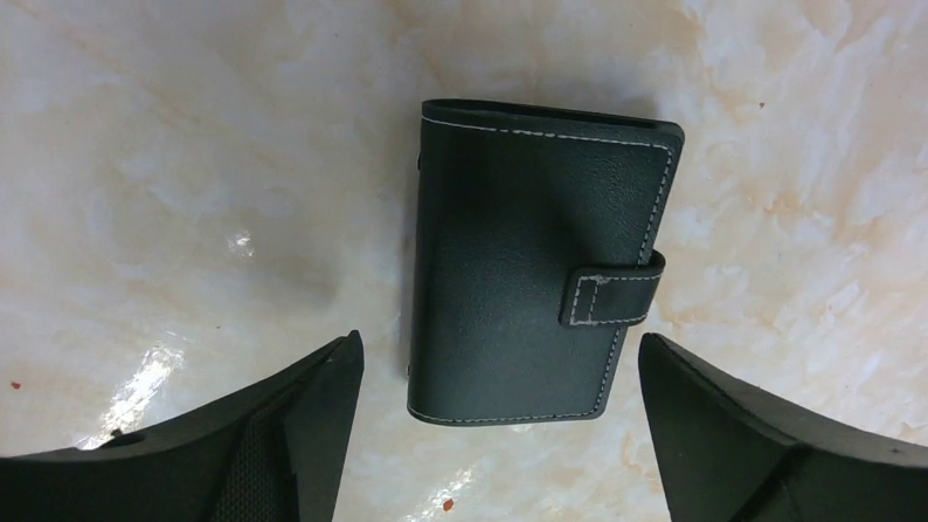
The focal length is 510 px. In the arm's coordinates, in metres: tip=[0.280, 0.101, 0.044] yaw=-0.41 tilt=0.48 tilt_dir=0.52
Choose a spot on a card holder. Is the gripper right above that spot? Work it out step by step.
Card holder: at (532, 262)
Spot straight below the gripper: (491, 331)
Gap right in the image: about 0.012 m
Gap up in the image: about 0.022 m
Image right, in the arm's axes = (cos(yaw), sin(yaw)) = (cos(-0.41), sin(-0.41)) = (0.917, -0.399)
Image up, in the arm's axes = (-sin(yaw), cos(yaw)) = (0.399, 0.917)
Move = gap right * image right + gap up * image up = 0.012 * (0.917, -0.399) + 0.022 * (0.399, 0.917) = (0.020, 0.015) m
Target = tip + move = (0.280, 0.101) + (0.020, 0.015) = (0.300, 0.116) m
Distance to move = sqrt(0.020^2 + 0.015^2) = 0.025 m
Lined up (within 0.02 m)? 0.025 >= 0.02, so no
